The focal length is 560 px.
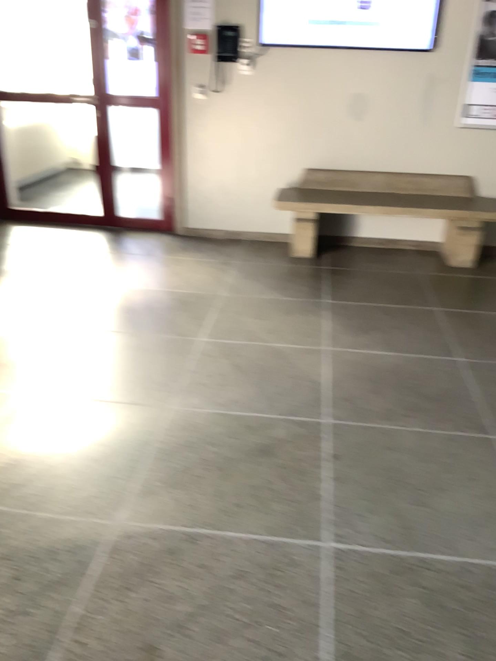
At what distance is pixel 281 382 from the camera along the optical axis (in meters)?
2.65

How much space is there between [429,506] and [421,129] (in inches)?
129

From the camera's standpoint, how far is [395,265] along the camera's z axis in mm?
4289

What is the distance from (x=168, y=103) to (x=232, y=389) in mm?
2868

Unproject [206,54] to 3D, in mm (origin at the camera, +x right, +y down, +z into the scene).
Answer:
(-323, -2091, 4230)

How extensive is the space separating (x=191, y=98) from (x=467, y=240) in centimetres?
241

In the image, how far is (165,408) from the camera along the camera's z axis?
244 cm

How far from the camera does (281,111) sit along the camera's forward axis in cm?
437

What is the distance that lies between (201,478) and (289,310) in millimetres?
1607

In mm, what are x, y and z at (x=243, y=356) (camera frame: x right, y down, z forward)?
(-32, 144, 2875)

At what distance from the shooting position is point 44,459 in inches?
82.4

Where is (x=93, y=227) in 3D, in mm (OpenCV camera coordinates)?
(-1388, -902, 4938)

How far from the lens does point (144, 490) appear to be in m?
1.96

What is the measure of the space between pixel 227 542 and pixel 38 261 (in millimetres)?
3051

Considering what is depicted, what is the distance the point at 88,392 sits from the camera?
99.3 inches

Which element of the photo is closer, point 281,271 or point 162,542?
point 162,542

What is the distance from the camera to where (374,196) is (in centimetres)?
430

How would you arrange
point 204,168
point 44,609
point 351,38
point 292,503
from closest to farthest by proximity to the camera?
point 44,609 → point 292,503 → point 351,38 → point 204,168

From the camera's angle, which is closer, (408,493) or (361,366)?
(408,493)

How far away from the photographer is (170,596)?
157 cm

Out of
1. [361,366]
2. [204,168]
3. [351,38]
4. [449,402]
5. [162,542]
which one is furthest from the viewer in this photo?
[204,168]

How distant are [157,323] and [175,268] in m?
0.96
